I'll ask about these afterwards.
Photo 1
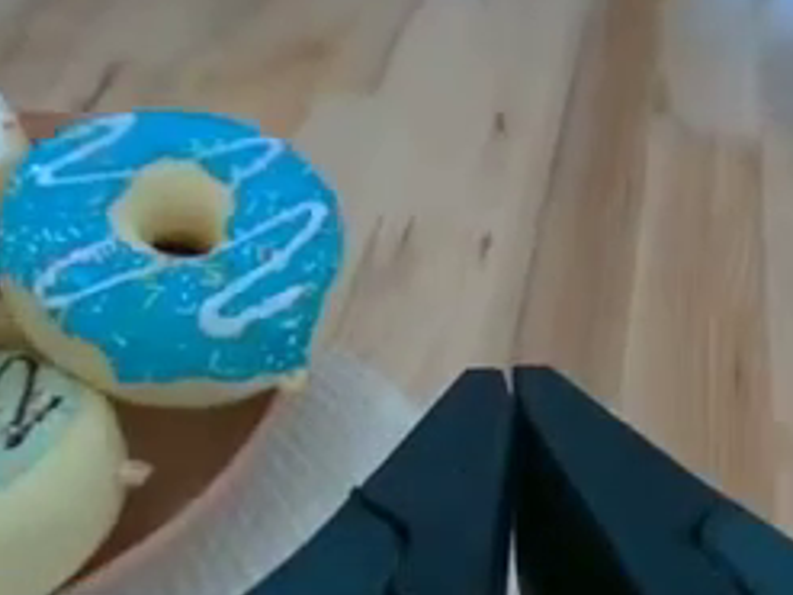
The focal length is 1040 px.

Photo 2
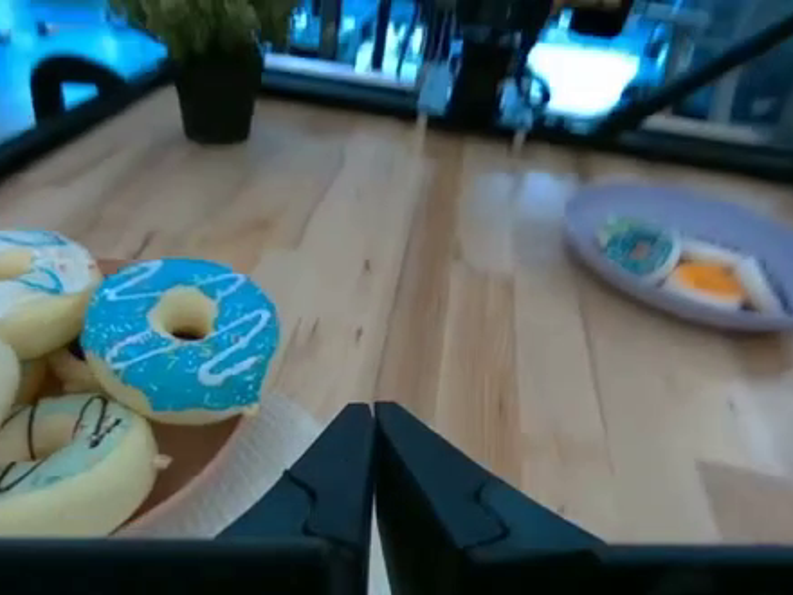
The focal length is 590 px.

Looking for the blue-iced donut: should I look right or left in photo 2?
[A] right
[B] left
B

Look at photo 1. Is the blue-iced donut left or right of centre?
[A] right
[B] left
B

